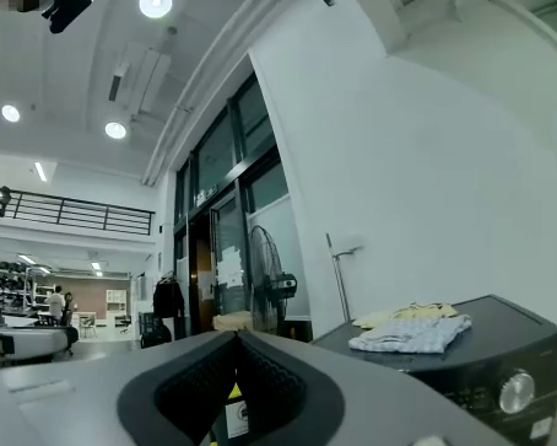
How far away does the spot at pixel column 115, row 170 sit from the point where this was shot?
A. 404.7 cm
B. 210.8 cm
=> A.
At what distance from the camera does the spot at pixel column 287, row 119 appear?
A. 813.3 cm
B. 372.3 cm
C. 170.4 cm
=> C.
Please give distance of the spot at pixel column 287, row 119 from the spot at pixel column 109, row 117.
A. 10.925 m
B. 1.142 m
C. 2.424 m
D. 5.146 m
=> D.
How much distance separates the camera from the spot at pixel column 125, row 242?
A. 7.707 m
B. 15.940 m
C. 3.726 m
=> C.
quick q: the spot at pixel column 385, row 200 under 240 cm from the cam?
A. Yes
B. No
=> A.
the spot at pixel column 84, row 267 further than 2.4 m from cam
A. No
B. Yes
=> B.
